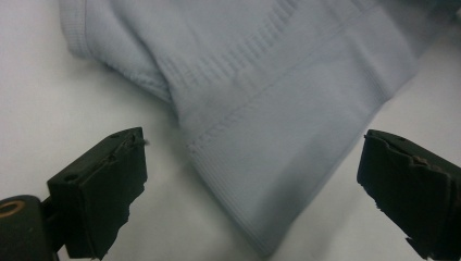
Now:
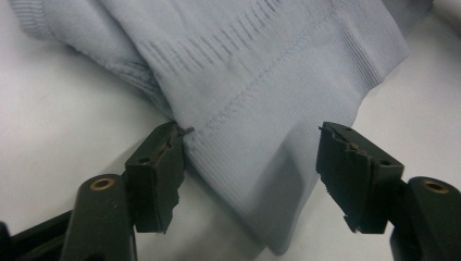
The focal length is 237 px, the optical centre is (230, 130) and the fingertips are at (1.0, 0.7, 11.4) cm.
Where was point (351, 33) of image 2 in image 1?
[361, 50]
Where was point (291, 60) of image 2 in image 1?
[298, 75]
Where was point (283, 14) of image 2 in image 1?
[290, 34]
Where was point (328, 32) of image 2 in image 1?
[337, 49]
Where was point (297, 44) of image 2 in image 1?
[304, 60]
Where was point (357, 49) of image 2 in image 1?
[366, 65]
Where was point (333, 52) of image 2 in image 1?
[341, 68]
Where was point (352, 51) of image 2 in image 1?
[362, 67]
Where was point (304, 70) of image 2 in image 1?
[310, 85]
